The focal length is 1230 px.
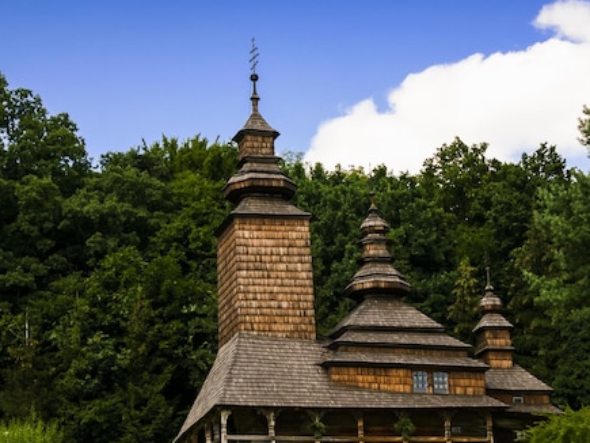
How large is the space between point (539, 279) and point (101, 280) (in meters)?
26.3

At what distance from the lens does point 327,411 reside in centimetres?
4179

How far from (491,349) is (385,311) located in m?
5.68

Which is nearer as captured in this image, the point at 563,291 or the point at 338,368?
the point at 563,291

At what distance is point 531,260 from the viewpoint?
191 ft

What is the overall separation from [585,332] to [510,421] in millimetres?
9978

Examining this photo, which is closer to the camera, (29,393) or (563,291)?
(563,291)

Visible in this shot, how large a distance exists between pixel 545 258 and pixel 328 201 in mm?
11467

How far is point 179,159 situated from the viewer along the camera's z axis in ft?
225

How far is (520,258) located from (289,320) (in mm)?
18053

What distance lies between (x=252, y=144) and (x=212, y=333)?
375 inches

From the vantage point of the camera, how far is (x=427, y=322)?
45412 millimetres

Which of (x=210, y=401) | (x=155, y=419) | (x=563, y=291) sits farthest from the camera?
(x=155, y=419)

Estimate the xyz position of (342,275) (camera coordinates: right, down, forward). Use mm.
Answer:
(2242, 2530, 58207)

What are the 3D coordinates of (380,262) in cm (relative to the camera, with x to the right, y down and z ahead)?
(331, 160, 4765)

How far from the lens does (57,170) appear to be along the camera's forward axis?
2388 inches

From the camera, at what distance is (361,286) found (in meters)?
47.0

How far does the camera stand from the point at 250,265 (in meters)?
45.4

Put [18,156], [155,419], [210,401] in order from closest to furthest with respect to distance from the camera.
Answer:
1. [210,401]
2. [155,419]
3. [18,156]

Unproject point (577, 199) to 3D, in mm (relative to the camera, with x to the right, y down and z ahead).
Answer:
(7300, -581, 31745)

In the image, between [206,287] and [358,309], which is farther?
[206,287]

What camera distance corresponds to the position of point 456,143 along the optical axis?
73139 mm

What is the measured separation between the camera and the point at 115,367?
1999 inches
